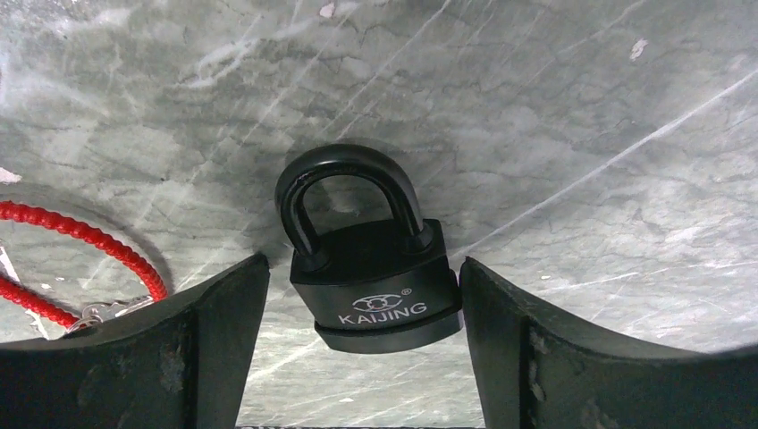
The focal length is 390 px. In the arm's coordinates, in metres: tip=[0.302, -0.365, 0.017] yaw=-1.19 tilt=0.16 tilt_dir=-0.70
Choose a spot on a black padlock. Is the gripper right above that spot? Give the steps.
Black padlock: at (372, 276)
Going straight down, the gripper lands at: (362, 262)
Offset right in the picture ≈ 0.001 m
Offset up in the picture ≈ 0.019 m (as if seen from straight overhead; perspective puts the point's pixel below the landing spot)
Picture right, in the arm's axes = (cos(yaw), sin(yaw)) = (cos(-1.19), sin(-1.19)) = (0.372, -0.928)
Picture up, in the arm's axes = (-sin(yaw), cos(yaw)) = (0.928, 0.372)
Move = offset right × picture right + offset up × picture up = 0.001 × (0.372, -0.928) + 0.019 × (0.928, 0.372) = (0.018, 0.006) m
Target = tip + move = (0.302, -0.365) + (0.018, 0.006) = (0.320, -0.359) m
Distance to move = √(0.018² + 0.006²) = 0.019 m
Lined up (within 0.02 m)? 0.019 < 0.02, so yes
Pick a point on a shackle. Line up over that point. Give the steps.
Shackle: at (341, 158)
Going straight down, the gripper lands at: (362, 262)
Offset right in the picture ≈ -0.006 m
Offset up in the picture ≈ 0.056 m
Picture right, in the arm's axes = (cos(yaw), sin(yaw)) = (cos(-1.19), sin(-1.19)) = (0.372, -0.928)
Picture up, in the arm's axes = (-sin(yaw), cos(yaw)) = (0.928, 0.372)
Move = offset right × picture right + offset up × picture up = -0.006 × (0.372, -0.928) + 0.056 × (0.928, 0.372) = (0.050, 0.026) m
Target = tip + move = (0.302, -0.365) + (0.050, 0.026) = (0.352, -0.339) m
Distance to move = √(0.050² + 0.026²) = 0.056 m
Lined up before the move (within 0.02 m)? 0.056 ≥ 0.02, so no
